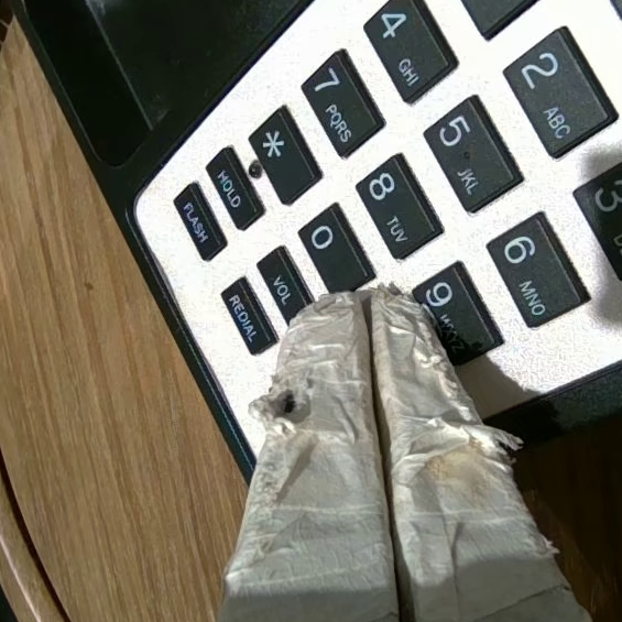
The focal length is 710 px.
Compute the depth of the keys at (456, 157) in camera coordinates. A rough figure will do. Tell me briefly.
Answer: The estimated depth of the keys at (456, 157) from the camera is 11cm.
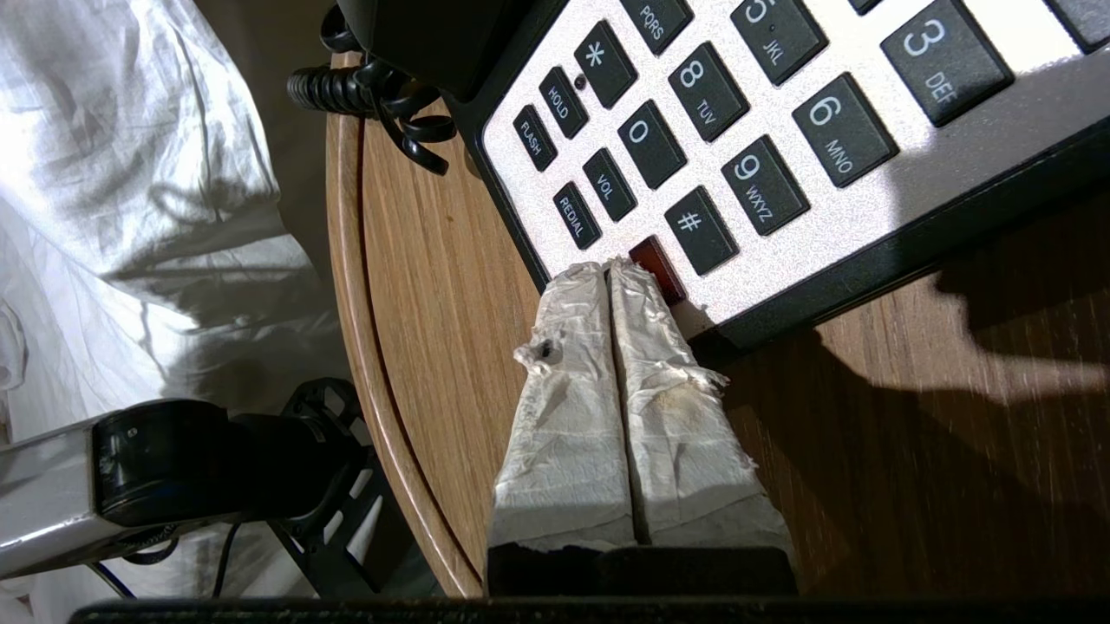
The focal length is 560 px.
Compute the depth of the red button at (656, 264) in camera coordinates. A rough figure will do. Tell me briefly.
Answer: The estimated depth of the red button at (656, 264) from the camera is 12cm.
